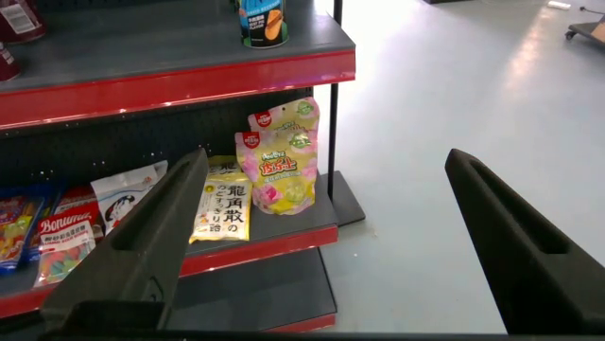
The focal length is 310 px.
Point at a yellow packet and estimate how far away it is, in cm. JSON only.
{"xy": [276, 152], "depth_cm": 65.9}
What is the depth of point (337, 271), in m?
1.22
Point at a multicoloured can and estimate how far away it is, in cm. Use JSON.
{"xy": [263, 24], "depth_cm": 39.0}
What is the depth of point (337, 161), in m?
1.64
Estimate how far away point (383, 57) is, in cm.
241.4
